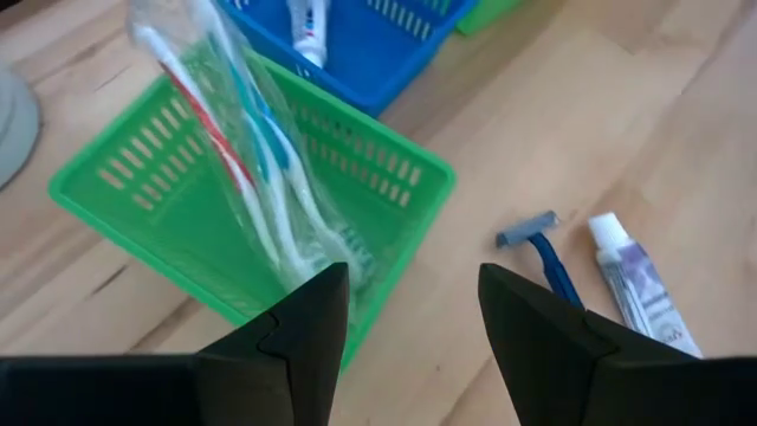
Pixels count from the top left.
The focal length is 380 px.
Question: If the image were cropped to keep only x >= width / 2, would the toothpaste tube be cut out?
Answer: No

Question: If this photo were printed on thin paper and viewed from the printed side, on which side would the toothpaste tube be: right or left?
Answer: Right

